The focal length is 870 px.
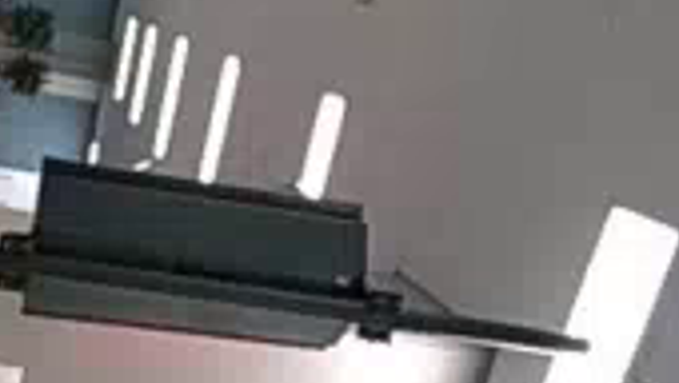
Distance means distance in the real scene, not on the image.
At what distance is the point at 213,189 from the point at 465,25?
6.460 feet

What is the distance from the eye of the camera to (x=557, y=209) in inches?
108.52

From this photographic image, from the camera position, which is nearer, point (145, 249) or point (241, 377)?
point (145, 249)

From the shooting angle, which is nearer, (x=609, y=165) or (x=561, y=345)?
(x=561, y=345)

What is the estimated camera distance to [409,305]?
3.197 metres

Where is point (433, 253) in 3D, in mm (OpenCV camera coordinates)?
(335, 239, 3377)

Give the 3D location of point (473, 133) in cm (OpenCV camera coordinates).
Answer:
(45.4, -19.6, 329.0)

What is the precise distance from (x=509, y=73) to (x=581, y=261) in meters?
0.824

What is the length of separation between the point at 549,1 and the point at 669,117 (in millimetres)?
773

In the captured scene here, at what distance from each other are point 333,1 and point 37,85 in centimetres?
548.4

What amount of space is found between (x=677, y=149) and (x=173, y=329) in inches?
52.51

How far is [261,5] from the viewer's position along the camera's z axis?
20.849 ft

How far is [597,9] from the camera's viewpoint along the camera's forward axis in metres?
2.809

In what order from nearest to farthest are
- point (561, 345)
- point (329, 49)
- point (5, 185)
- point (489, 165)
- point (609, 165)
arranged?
point (561, 345), point (609, 165), point (489, 165), point (329, 49), point (5, 185)

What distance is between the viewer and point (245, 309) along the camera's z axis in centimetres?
184.5

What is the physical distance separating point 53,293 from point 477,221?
1773 millimetres

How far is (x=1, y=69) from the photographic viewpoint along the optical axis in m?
9.282

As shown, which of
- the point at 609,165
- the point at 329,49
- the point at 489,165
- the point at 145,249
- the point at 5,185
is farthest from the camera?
the point at 5,185

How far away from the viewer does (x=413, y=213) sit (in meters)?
3.579

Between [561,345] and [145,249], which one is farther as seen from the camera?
[561,345]

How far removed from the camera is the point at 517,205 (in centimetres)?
294.7

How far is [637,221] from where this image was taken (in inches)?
95.74

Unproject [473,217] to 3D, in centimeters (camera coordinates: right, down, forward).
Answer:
(44.4, 9.9, 316.1)
